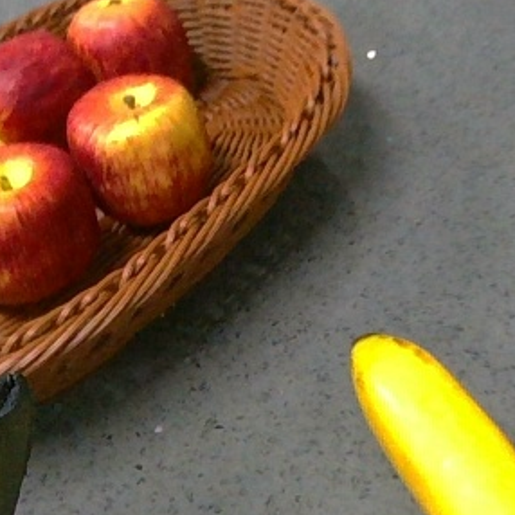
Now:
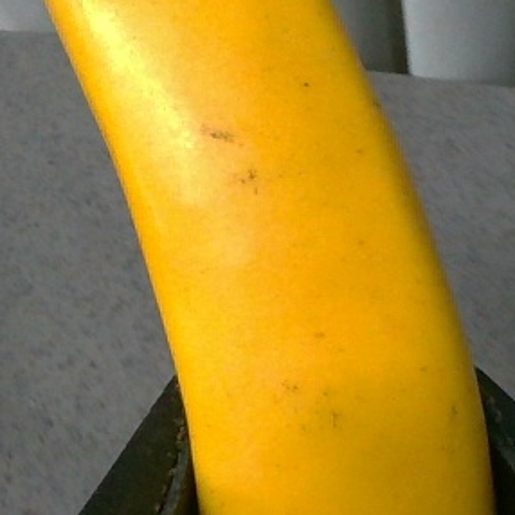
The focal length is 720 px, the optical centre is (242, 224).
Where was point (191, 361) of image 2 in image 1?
moved
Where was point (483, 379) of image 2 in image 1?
on the gripper
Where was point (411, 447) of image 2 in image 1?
out of view
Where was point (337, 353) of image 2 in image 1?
out of view
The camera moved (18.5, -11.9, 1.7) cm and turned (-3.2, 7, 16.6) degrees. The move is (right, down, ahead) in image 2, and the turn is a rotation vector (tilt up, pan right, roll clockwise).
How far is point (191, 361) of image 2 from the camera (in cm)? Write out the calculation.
Same point in image 1: it moved, so can't triangulate
Estimated depth ≈ 7.8 cm
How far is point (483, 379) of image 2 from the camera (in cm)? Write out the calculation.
Same point in image 1: it moves with the camera, so can't triangulate
Estimated depth ≈ 9.5 cm
